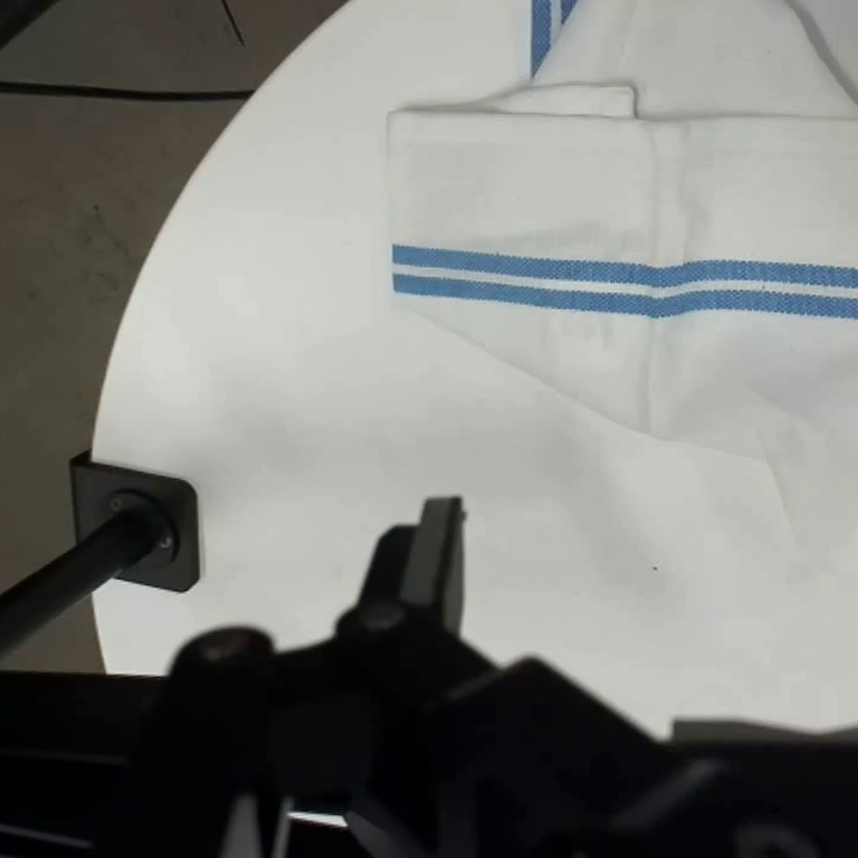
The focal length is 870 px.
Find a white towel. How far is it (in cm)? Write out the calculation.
Location: (689, 257)
Endpoints: (586, 405), (812, 52)
Apparent size = √((812 − 586)² + (405 − 52)²) = 419 px
Real size ≈ 19.7 cm
Distance = focal length × real size ÷ apparent size = 870 × 19.7 ÷ 419 = 40.9 cm
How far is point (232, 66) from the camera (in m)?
1.318
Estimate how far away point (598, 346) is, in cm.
45.3
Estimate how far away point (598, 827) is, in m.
0.078
